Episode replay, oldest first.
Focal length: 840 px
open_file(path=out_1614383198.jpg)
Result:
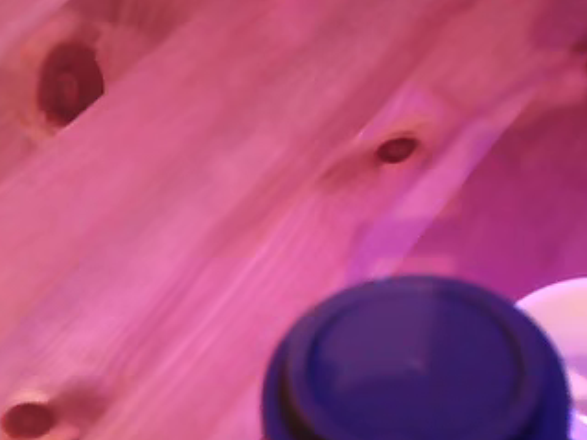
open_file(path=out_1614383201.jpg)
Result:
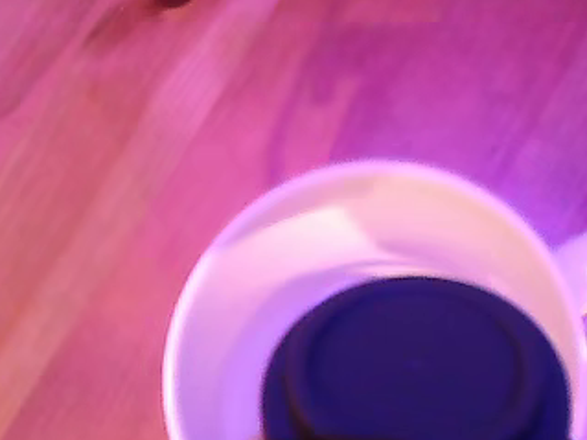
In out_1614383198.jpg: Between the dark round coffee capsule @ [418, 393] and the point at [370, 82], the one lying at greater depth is the point at [370, 82].
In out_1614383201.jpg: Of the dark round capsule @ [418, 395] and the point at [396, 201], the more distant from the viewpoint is the point at [396, 201].
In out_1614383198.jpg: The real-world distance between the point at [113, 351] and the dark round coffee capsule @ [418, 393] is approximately 22.1 centimeters.
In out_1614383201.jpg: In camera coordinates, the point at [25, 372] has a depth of 24.1 centimeters.
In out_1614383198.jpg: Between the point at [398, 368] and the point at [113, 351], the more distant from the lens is the point at [113, 351].
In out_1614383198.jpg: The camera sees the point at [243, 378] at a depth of 28.3 centimeters.
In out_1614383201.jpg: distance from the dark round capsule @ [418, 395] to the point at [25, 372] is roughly 18.4 centimeters
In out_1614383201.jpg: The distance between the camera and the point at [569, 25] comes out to 25.1 centimeters.
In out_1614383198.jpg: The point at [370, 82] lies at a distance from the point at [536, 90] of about 6.9 centimeters.
